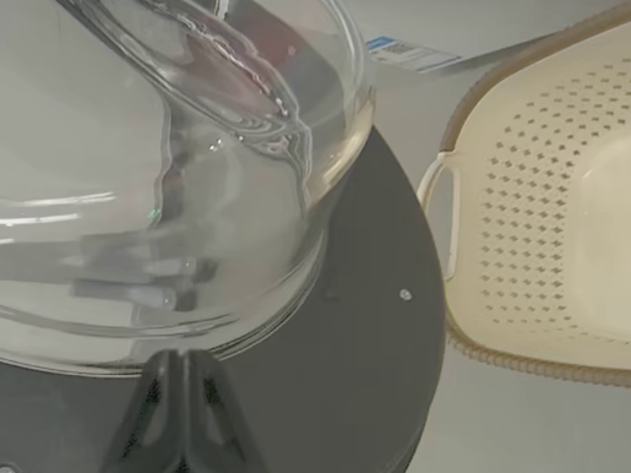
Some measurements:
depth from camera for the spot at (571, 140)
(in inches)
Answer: 19.5 inches
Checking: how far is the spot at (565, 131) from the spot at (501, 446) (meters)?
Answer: 0.287 meters
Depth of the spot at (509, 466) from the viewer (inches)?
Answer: 23.0 inches
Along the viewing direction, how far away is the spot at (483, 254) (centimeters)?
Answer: 49.3 centimeters
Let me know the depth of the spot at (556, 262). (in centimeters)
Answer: 51.2 centimeters
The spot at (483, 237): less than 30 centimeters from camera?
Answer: no
